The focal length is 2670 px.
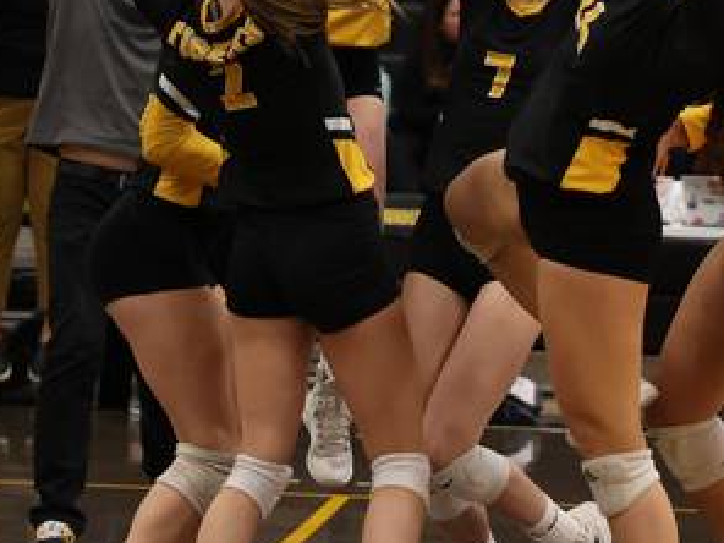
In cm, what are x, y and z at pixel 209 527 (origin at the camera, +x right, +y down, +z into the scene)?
(-34, 57, 601)

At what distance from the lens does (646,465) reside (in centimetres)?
592

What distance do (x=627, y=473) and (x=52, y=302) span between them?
2.49 metres

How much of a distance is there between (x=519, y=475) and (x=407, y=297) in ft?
1.79

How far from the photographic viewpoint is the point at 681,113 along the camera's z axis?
6.17 metres

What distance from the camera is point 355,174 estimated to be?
19.9ft

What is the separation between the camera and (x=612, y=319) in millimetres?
5835

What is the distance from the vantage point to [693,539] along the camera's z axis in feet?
28.7

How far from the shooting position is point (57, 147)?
26.7ft

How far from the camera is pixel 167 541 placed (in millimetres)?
6385

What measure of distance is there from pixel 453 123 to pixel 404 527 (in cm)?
127

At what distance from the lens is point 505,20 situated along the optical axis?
22.6 feet

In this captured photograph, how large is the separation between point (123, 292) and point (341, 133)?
78 centimetres

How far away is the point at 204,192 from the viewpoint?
6.51m

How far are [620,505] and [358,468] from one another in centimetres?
438

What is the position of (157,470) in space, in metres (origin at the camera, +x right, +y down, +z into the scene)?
(-0.65, 0.64, 8.68)

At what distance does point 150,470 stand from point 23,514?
523 millimetres

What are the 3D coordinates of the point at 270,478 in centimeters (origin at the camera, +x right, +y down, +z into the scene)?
(-21, 47, 607)
